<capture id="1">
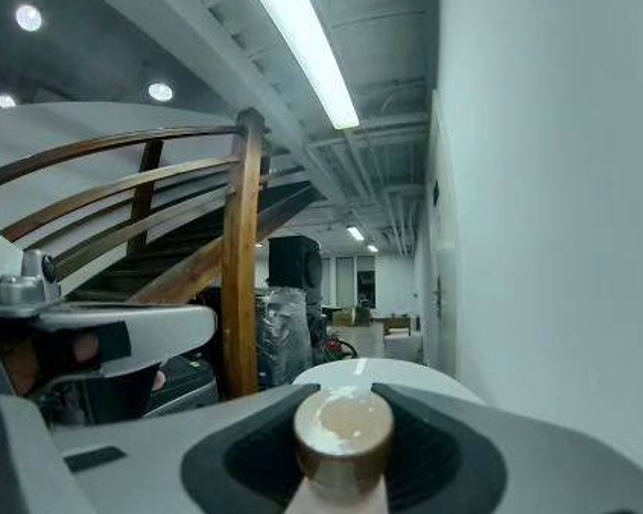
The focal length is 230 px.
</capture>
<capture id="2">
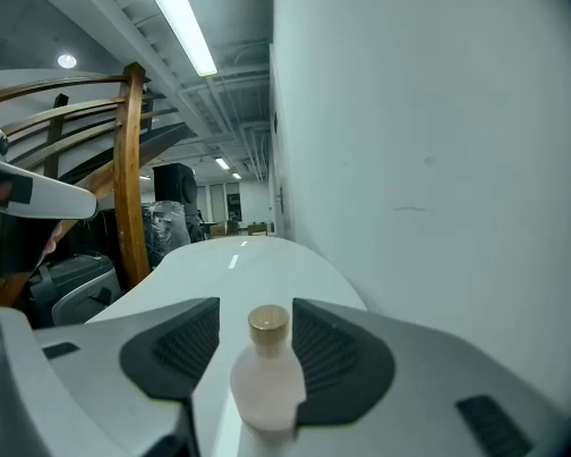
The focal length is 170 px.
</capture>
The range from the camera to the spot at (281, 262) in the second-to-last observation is 259 cm.
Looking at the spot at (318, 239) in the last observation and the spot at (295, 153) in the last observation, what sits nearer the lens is the spot at (318, 239) in the last observation.
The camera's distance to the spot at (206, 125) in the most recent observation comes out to 221 cm.
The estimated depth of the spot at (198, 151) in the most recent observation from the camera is 299 cm.
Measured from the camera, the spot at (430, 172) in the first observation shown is 162 cm away.
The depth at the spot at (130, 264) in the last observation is 91 cm.
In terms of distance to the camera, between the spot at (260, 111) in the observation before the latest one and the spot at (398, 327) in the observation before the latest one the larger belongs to the spot at (398, 327) in the observation before the latest one.
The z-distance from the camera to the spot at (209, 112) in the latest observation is 209 cm.
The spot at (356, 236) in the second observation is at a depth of 32 cm.
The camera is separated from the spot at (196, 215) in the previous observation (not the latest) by 255 cm.
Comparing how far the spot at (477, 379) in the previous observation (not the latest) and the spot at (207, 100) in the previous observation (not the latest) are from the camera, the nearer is the spot at (477, 379) in the previous observation (not the latest).
